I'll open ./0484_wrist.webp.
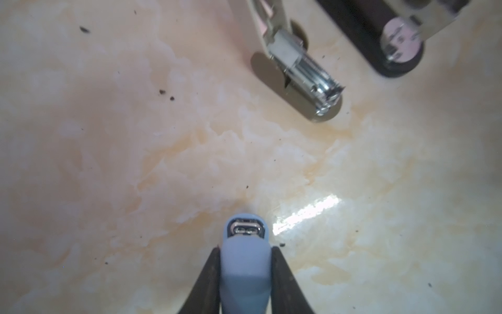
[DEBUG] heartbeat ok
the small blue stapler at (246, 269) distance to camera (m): 0.075
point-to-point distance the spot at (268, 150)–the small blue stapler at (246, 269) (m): 0.072
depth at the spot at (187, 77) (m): 0.122
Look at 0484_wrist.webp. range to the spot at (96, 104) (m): 0.119
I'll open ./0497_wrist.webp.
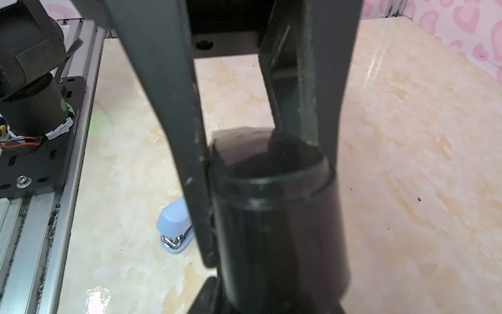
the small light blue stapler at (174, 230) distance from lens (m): 0.266
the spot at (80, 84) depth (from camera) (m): 0.428
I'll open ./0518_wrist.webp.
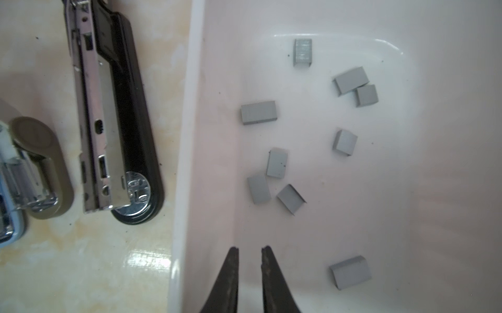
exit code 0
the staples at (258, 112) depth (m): 0.131
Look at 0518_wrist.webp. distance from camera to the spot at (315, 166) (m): 0.131
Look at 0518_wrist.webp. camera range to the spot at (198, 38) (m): 0.073
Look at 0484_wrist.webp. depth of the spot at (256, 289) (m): 0.073
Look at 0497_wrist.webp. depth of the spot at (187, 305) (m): 0.260
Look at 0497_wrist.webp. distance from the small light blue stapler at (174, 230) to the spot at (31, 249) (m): 0.143
